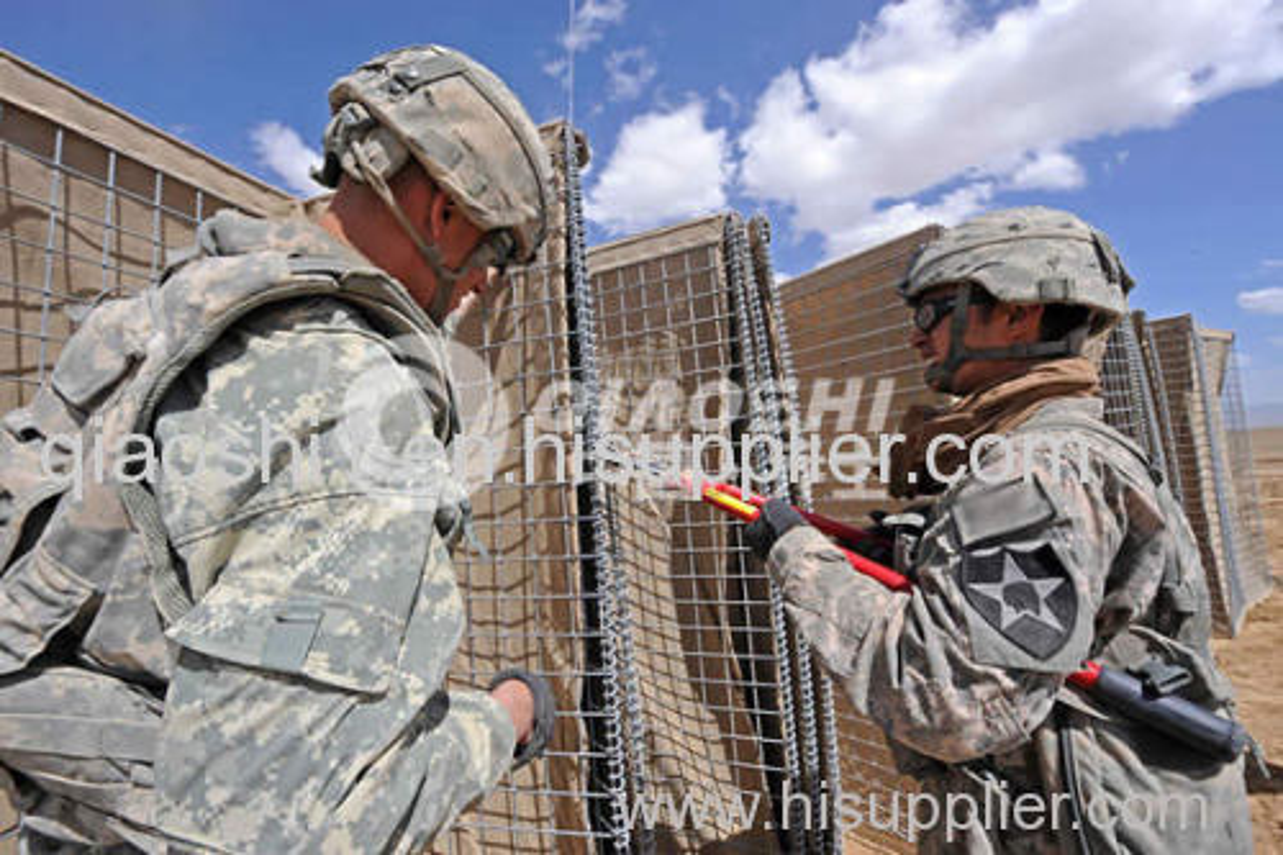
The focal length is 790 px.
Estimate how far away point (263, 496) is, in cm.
64.0
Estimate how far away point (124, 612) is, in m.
0.70
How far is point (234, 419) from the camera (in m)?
0.66
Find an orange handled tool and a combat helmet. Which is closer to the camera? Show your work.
Orange handled tool: pixel (1084, 679), depth ≈ 98.3 cm
Combat helmet: pixel (445, 147), depth ≈ 84.1 cm
Compare the depths: 84.1 < 98.3
Answer: combat helmet
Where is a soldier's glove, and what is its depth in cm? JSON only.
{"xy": [540, 715], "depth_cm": 84.8}
